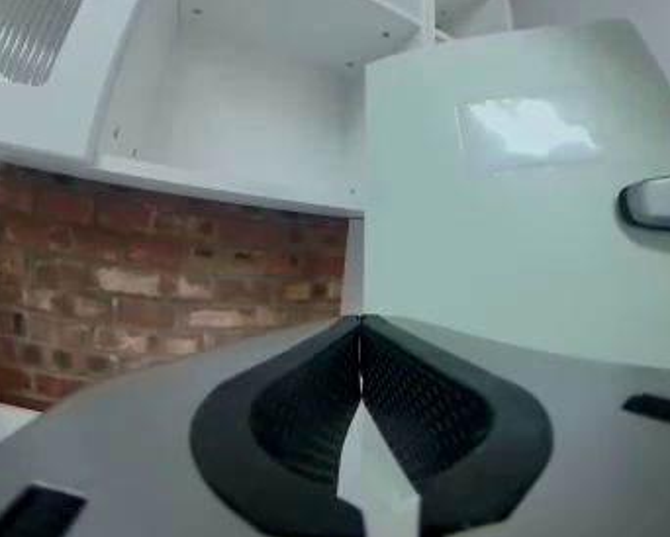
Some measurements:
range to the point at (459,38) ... 61 cm
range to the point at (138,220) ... 52 cm
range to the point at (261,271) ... 65 cm
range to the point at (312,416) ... 9 cm
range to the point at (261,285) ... 65 cm
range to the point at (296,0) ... 33 cm
